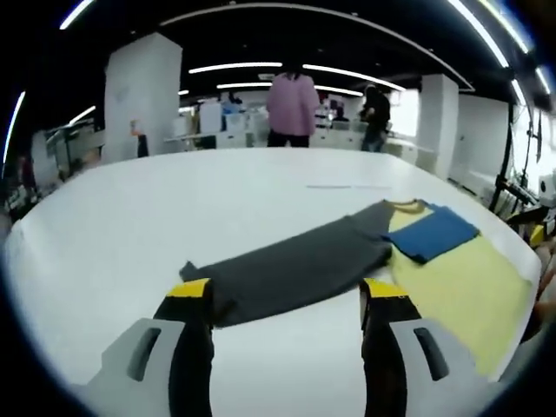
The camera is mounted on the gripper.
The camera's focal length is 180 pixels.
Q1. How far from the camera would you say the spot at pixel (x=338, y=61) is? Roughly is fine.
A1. 366cm

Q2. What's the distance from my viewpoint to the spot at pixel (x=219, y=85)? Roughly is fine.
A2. 462cm

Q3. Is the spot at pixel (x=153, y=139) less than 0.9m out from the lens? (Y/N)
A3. N

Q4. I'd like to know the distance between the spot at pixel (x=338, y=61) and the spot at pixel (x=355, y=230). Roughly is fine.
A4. 526cm

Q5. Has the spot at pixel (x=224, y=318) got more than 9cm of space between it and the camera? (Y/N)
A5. Y

